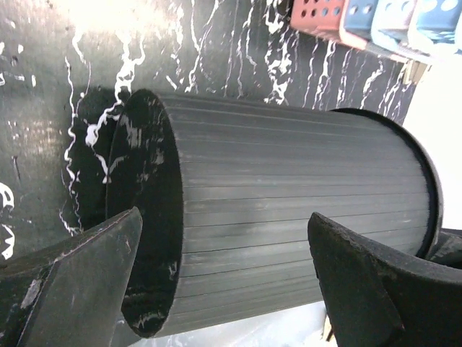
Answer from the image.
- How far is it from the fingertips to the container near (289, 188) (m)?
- About 0.070 metres.
